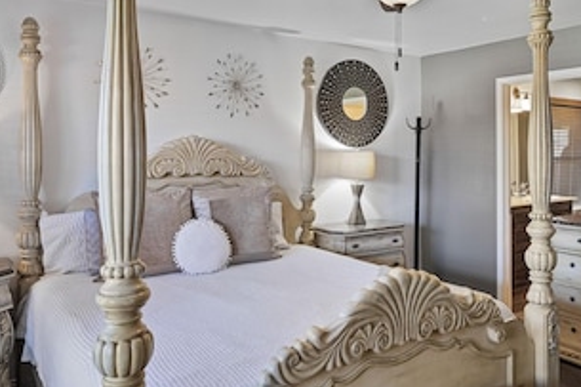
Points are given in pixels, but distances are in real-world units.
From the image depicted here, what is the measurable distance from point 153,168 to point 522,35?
3009mm

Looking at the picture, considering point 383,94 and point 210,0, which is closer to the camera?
point 210,0

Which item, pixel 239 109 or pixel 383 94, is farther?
pixel 383 94

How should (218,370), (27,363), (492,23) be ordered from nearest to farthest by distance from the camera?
(218,370)
(27,363)
(492,23)

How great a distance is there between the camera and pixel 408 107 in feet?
17.2

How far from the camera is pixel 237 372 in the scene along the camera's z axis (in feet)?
6.14

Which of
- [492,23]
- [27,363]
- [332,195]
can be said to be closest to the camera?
[27,363]

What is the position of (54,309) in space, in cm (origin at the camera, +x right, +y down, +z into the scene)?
(-108, 53, 271)

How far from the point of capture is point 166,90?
12.9 feet

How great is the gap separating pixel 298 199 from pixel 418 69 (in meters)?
1.89

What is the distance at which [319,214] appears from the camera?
4747 millimetres

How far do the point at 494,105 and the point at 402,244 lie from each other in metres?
1.44

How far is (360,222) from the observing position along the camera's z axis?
462cm

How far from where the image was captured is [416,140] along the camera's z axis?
526cm

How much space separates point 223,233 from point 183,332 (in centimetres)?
117

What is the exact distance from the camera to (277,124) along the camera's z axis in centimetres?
444

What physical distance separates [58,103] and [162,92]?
0.67 meters

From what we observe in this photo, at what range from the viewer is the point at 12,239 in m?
3.50

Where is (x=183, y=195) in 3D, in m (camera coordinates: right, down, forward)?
(-0.64, 0.00, 3.48)

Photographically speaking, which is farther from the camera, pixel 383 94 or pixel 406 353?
pixel 383 94

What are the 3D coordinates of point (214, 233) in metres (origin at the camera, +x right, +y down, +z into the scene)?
(-0.43, 0.22, 3.26)

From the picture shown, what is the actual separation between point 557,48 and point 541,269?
2.42 m

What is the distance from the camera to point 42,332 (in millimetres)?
2733
